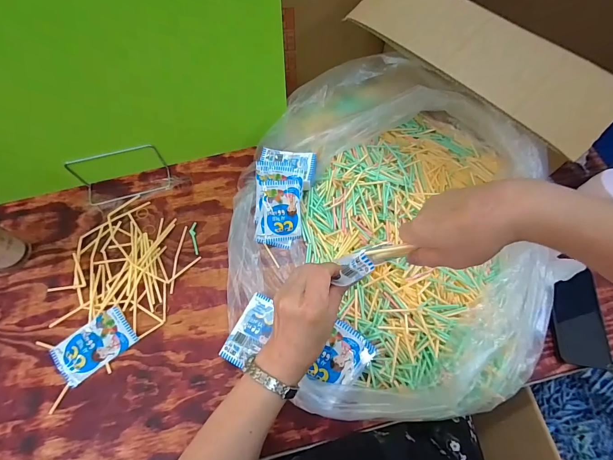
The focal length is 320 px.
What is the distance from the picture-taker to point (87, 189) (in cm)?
62.4

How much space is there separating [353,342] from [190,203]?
1.263 feet

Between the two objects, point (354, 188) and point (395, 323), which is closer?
point (395, 323)

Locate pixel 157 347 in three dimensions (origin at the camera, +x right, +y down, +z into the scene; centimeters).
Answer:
(-22.8, 17.9, 50.0)

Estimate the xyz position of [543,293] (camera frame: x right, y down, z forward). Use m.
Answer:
(0.352, 0.094, 0.460)

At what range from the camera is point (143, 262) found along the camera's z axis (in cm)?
54.6

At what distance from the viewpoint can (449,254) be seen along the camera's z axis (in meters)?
0.252

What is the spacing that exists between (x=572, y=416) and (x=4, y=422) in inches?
40.57

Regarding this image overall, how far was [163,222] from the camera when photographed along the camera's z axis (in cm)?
58.9

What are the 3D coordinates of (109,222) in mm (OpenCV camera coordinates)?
(-351, -14, 582)

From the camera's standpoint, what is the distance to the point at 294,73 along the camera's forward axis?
65.3 centimetres

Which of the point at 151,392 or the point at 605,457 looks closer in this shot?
the point at 151,392

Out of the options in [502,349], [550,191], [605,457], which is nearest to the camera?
[550,191]

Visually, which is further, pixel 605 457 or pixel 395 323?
pixel 605 457

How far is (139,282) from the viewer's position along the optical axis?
532 millimetres

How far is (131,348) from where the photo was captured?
1.631ft

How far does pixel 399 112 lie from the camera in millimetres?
569

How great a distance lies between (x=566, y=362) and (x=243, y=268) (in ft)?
1.706

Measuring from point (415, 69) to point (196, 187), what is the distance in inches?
17.35

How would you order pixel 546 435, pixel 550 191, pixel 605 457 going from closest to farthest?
1. pixel 550 191
2. pixel 546 435
3. pixel 605 457

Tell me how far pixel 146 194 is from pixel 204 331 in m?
0.288

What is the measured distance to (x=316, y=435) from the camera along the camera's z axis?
44.9 cm

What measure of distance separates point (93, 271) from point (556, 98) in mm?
733
